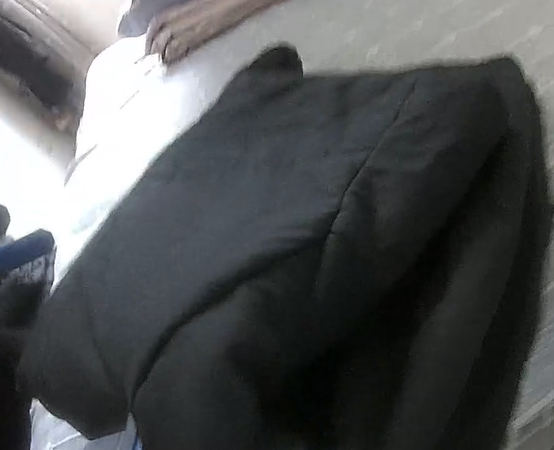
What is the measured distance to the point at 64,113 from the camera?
2.251 meters

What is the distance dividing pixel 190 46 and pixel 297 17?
0.929 feet

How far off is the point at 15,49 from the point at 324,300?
8.061 feet

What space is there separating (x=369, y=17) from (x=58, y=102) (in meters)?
2.110

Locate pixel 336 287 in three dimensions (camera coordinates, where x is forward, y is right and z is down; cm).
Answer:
(12.8, 1.8, 1.8)

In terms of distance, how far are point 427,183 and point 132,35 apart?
41.63 inches

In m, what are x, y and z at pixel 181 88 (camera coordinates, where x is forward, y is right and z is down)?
(0.787, -0.174, -0.269)

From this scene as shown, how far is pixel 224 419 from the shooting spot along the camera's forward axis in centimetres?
9.3

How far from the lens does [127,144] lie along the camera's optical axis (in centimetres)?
76.7

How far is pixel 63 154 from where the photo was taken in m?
2.206

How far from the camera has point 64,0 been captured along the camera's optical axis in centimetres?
205.0

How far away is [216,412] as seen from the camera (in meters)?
0.093

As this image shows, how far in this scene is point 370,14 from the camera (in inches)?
22.14

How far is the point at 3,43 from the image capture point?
1837 millimetres

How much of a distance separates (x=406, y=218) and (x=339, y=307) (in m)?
0.037

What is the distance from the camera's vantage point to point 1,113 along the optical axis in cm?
187.6

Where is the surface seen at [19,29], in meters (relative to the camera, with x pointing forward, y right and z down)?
(1.887, -1.328, -1.166)

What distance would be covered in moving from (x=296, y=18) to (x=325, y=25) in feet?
0.363
